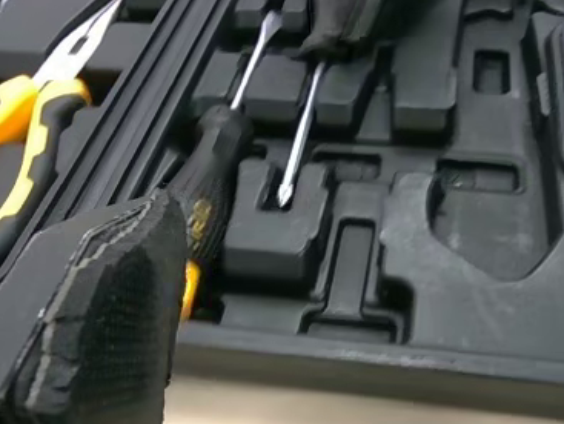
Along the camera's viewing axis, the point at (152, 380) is 8.0 cm out.
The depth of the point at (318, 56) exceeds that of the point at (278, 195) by 4.0 cm.
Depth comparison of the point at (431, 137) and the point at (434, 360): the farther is the point at (431, 137).
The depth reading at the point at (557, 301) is 15.5 cm.
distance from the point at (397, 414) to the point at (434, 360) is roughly 3.0 cm
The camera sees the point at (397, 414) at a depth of 16.4 cm.
